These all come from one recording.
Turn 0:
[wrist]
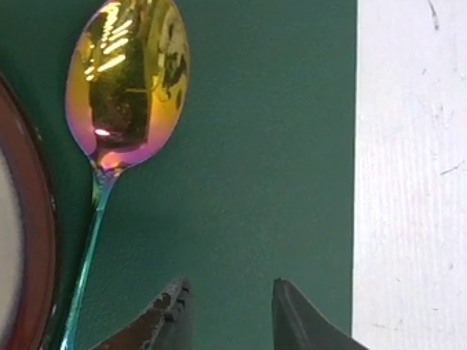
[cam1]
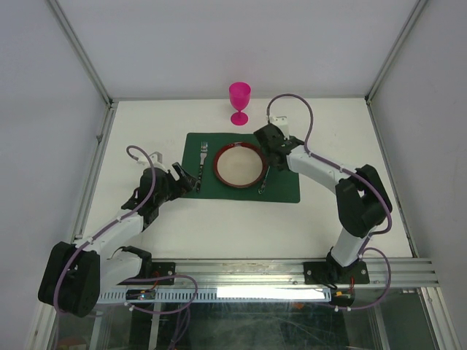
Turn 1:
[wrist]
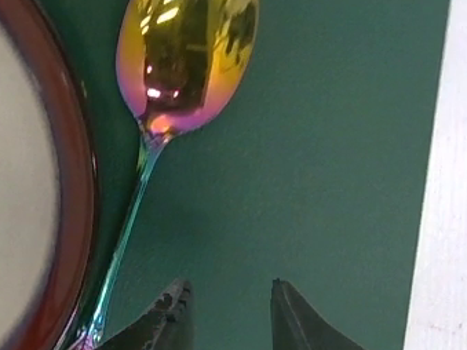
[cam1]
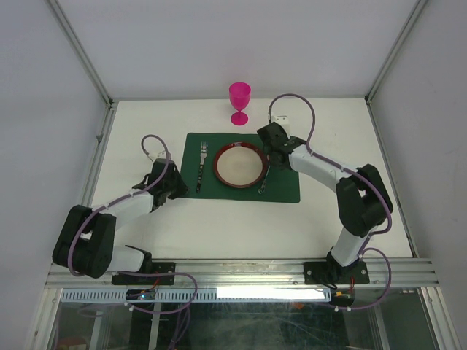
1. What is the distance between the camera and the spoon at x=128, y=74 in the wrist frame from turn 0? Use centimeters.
18.0 cm
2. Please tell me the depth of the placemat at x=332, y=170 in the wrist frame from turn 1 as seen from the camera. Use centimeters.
20.3 cm
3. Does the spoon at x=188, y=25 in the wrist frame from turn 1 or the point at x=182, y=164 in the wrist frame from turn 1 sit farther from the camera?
the point at x=182, y=164 in the wrist frame from turn 1
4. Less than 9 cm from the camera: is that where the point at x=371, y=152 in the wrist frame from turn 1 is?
no
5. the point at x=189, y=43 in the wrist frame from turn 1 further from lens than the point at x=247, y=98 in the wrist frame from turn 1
no
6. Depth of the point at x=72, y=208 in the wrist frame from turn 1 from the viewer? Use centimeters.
17.8 cm
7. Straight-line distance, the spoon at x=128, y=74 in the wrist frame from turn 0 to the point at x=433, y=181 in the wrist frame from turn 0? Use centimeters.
14.4 cm
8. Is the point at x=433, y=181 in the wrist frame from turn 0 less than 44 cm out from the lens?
yes
